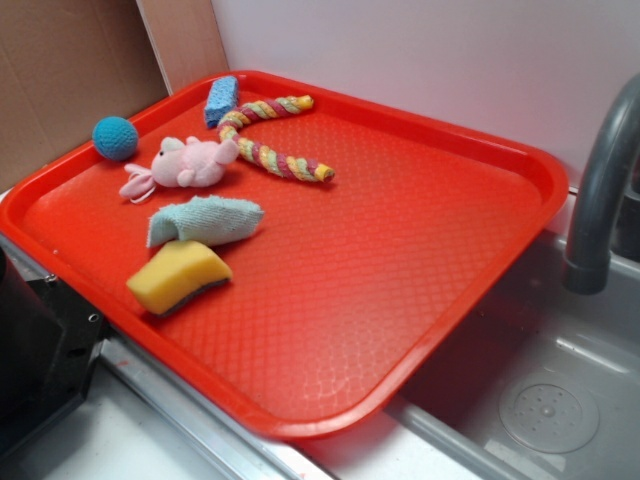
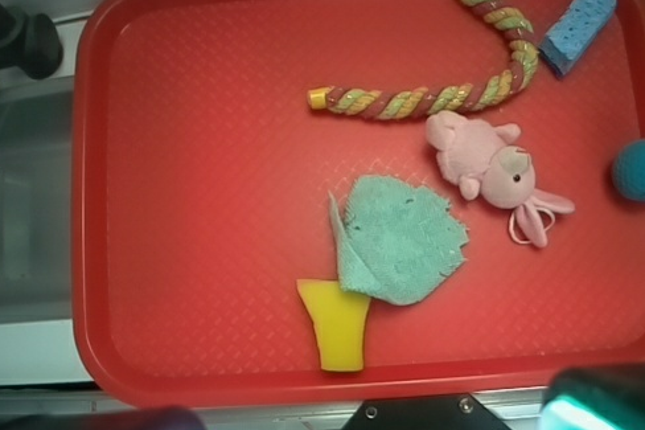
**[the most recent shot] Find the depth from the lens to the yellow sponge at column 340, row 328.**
25.9 centimetres.

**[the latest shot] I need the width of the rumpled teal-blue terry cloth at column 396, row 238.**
8.8 centimetres.

